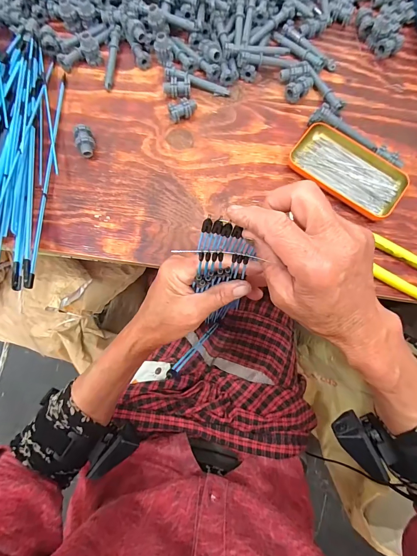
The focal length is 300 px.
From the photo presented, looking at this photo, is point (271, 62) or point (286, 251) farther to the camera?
point (271, 62)

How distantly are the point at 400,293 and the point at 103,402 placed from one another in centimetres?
37.1

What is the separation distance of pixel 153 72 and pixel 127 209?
22.1 centimetres

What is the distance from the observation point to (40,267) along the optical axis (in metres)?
0.641

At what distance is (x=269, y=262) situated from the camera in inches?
9.34

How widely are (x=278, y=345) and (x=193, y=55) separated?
0.492m

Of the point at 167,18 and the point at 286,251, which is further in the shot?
the point at 167,18

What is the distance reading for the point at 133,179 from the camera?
40.5 cm

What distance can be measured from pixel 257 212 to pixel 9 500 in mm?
322

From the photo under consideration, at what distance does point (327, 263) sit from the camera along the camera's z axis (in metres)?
0.201

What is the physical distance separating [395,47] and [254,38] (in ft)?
0.675

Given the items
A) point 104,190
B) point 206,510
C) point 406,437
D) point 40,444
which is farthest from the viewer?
point 104,190

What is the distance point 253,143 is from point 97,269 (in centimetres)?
44.8

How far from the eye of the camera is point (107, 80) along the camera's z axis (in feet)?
1.422

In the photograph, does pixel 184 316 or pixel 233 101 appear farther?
pixel 233 101

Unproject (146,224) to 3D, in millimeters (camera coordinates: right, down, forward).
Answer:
(-80, -68, 389)

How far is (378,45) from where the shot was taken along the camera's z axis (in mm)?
450

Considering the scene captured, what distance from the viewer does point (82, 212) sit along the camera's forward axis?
39.2cm

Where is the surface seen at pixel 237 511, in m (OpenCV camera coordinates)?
(0.029, 0.231, 0.300)

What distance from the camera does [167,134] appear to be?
0.421 m

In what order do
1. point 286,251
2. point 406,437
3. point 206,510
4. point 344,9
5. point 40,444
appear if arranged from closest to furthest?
1. point 286,251
2. point 406,437
3. point 206,510
4. point 40,444
5. point 344,9

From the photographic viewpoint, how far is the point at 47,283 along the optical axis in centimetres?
63.5

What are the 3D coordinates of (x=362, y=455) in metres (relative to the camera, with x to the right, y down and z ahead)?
(0.161, 0.186, 0.318)
